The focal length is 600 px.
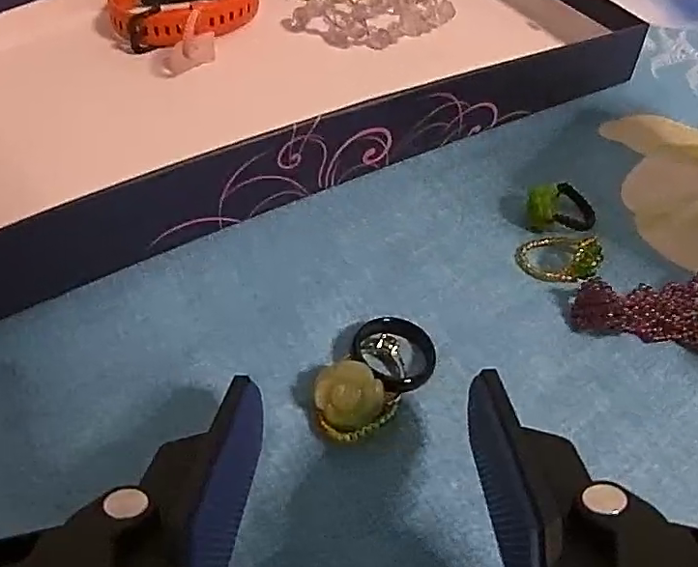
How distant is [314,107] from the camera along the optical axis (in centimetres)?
22.0

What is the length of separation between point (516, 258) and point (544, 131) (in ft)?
0.233

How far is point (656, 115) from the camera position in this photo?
23.5cm

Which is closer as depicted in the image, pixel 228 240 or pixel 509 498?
pixel 509 498

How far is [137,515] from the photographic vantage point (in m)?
0.075

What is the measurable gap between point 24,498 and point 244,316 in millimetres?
77

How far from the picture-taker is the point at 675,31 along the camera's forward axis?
297mm

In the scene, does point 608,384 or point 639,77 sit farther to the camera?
point 639,77

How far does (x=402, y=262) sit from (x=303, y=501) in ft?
0.255

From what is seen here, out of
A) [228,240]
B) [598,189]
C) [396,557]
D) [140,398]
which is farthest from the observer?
[598,189]

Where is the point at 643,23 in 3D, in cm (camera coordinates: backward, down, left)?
(-22.9, -11.7, -13.5)

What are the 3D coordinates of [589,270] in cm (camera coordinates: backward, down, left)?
(-17.3, -0.3, -7.4)

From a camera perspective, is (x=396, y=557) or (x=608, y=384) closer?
(x=396, y=557)

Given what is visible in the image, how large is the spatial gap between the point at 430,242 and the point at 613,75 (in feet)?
0.452

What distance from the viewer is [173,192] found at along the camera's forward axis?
15.8cm

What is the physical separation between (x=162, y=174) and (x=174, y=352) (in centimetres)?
4.7

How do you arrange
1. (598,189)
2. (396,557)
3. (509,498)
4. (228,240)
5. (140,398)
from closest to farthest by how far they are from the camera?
1. (509,498)
2. (396,557)
3. (140,398)
4. (228,240)
5. (598,189)

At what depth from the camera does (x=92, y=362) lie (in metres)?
0.149

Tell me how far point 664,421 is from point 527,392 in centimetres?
4.1

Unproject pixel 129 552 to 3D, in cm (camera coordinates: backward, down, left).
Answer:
(-7.1, 3.7, 3.0)

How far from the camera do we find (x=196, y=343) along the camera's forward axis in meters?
0.155

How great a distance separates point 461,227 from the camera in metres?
0.186

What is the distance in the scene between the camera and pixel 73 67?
0.768ft
